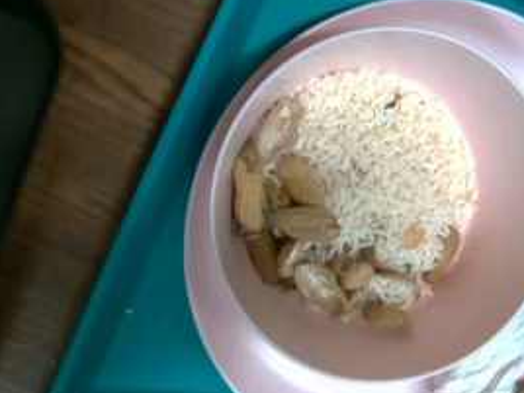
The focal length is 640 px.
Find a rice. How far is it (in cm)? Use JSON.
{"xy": [380, 139], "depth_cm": 24.0}
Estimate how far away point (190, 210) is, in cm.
22.2
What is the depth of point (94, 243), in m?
0.248
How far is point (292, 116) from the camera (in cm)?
23.0
